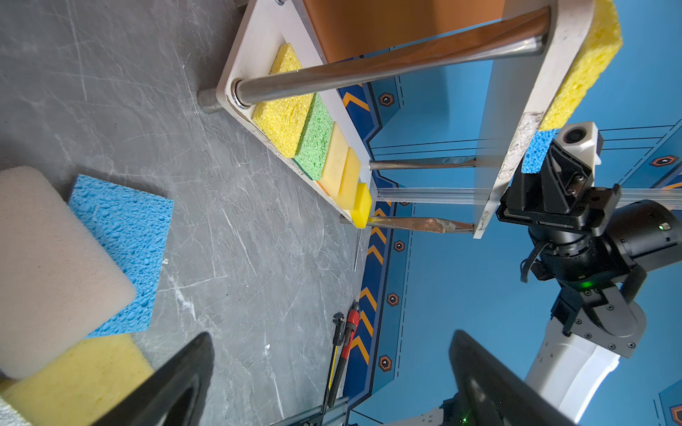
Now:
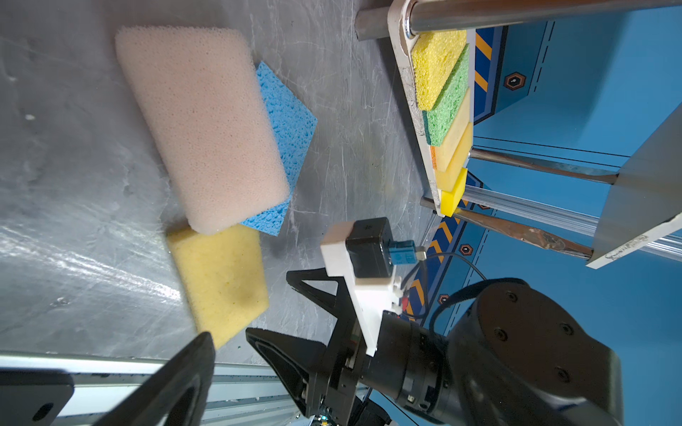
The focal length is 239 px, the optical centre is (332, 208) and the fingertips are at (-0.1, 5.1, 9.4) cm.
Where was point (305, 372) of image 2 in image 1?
out of view
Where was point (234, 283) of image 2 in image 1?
[109, 396]
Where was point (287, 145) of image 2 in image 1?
[138, 238]
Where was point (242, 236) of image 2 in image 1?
[105, 345]
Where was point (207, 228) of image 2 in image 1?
[23, 371]
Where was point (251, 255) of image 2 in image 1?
[125, 358]
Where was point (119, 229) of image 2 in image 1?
out of view
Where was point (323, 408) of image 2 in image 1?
out of view
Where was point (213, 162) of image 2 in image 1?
[19, 302]
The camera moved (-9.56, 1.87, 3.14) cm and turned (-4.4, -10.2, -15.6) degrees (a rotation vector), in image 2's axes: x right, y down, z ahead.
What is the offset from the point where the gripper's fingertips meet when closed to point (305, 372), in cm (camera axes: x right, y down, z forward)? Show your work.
Match in image 1: out of view, so can't triangulate
Depth ≈ 17.5 cm
Right of the camera ≈ -1.9 cm
Down from the camera ≈ 11.2 cm
From the fingertips = (right, down, depth) − fingertips = (-1.9, 11.2, 17.5) − (-0.1, 5.1, 9.4) = (-1.8, 6.1, 8.1) cm
Would closing now pinch that exact spot? no
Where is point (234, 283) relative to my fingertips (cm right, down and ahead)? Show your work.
Match in image 1: (109, 396)
Lens distortion: small
Corrected for the turn = (109, 396) rotated by (4.4, 10.2, 15.6) degrees = (154, 296)
Disparity in x = 154 − 234 = -80 px
Pixels from centre = 154 − 332 = -178 px
Depth = (focal length × move right − pixels from centre × move ahead) / disparity = (239 × (-9.56) − (-178) × 3.14) / (-80) = (-2284.84 − (-558.92)) / (-80) = -1725.92 / (-80) = 21.6 cm
Right of the camera ≈ -8.8 cm
Down from the camera ≈ 6.3 cm
From the fingertips = (right, down, depth) − fingertips = (-8.8, 6.3, 21.6) − (-0.1, 5.1, 9.4) = (-8.7, 1.2, 12.2) cm
Would closing now pinch that exact spot? no
